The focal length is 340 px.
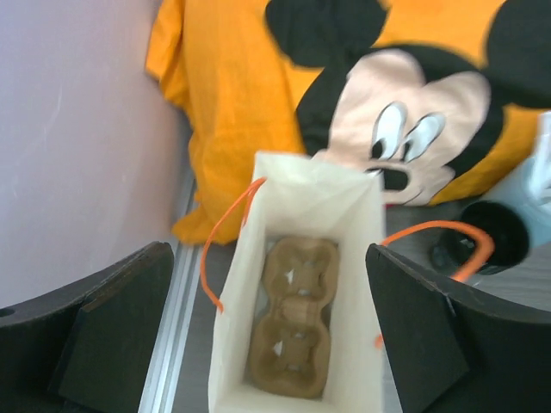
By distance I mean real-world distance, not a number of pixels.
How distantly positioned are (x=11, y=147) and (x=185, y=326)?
346mm

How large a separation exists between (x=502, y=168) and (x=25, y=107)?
0.570 meters

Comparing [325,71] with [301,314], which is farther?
[301,314]

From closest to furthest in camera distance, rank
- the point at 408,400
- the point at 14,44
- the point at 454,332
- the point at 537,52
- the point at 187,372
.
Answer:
1. the point at 454,332
2. the point at 408,400
3. the point at 14,44
4. the point at 537,52
5. the point at 187,372

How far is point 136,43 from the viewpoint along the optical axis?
42.4cm

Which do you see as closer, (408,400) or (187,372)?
(408,400)

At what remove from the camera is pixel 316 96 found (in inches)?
15.89

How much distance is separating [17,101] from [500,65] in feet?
1.573

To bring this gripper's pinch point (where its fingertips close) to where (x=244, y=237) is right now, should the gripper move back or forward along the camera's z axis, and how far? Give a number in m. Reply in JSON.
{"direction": "forward", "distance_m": 0.143}

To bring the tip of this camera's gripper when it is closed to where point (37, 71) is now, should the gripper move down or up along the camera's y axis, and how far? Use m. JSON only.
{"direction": "up", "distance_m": 0.132}

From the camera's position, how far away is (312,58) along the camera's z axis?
0.394 metres

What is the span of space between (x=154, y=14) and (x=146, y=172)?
217mm

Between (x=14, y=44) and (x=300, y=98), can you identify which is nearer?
(x=14, y=44)

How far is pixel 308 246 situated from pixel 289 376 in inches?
7.04

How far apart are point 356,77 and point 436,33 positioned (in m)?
0.095

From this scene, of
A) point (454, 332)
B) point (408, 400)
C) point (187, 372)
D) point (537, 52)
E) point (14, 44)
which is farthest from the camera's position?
point (187, 372)

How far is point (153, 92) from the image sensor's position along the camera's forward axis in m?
0.484

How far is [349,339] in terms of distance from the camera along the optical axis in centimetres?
35.0

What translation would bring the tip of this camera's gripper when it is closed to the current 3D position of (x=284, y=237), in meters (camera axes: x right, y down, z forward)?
(0.016, 0.026, 0.357)

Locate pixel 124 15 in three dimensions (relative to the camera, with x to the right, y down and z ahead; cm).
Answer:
(-17.7, -22.6, 39.0)

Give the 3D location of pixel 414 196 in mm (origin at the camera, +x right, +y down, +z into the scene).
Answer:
(204, -17, 499)

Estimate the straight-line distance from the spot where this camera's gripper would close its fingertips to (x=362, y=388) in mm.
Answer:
202

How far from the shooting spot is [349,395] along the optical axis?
0.317 m

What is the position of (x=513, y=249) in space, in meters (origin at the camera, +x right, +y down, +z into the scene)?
(0.304, 0.052, 0.429)

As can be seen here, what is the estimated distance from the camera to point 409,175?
1.558 feet

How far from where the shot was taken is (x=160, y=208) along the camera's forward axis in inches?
21.57

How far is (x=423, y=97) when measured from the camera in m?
0.413
